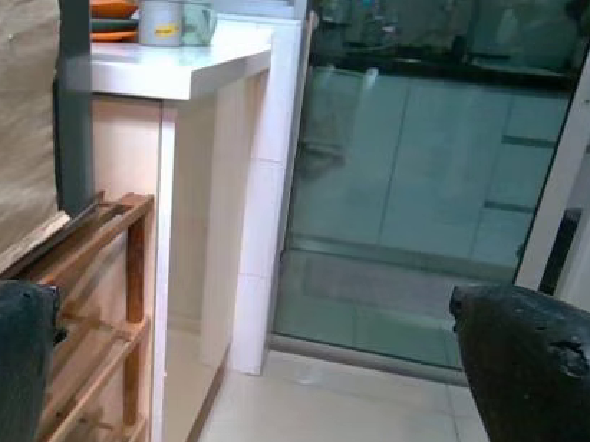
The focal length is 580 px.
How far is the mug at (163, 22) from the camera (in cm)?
99.0
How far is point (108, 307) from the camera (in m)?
0.767
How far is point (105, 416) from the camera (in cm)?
81.6
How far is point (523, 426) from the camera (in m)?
0.080
